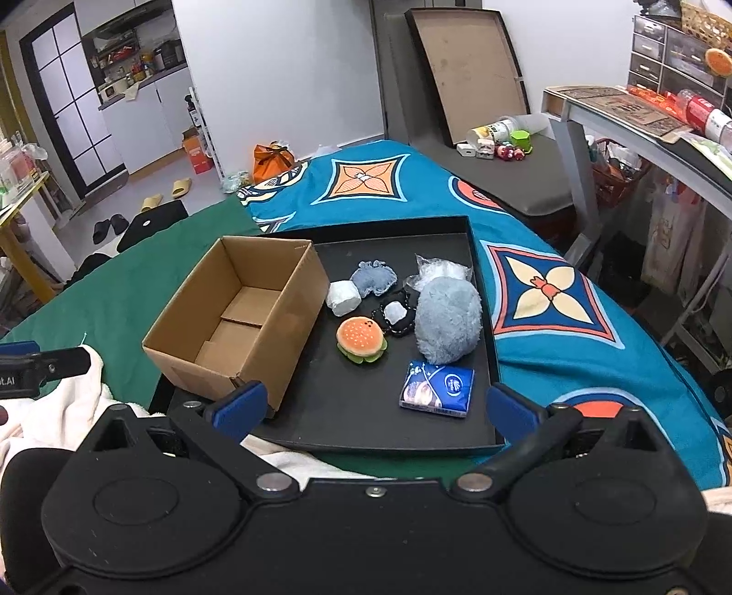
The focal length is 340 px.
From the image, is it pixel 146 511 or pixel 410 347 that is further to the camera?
pixel 410 347

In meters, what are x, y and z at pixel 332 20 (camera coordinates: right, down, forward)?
(-0.205, -1.348, 1.215)

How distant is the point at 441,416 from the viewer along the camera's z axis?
1.115 ft

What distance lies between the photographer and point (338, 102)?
1.549 metres

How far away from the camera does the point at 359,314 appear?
1.448 feet

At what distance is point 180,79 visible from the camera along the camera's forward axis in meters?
1.855

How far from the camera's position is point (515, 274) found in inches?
17.66

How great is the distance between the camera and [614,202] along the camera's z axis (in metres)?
0.558

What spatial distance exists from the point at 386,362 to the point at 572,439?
0.322 meters

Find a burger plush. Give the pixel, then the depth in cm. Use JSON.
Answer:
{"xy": [360, 340], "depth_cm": 37.8}

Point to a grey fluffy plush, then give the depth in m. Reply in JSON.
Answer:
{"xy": [449, 321], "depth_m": 0.338}

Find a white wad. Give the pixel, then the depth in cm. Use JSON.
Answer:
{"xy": [343, 296], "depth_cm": 42.7}

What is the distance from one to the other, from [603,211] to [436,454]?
63.1cm

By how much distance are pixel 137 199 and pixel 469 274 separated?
2468 millimetres

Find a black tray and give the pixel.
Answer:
[485,321]

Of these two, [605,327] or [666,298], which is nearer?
[605,327]

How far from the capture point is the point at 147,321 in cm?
49.6

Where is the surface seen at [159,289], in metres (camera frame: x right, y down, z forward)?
(-0.404, -0.020, 0.547)

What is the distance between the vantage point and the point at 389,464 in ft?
1.017

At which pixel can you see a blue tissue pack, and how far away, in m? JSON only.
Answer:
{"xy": [437, 389], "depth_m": 0.337}

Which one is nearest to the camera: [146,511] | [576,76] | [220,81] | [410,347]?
[146,511]

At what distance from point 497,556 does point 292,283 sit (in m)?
0.346
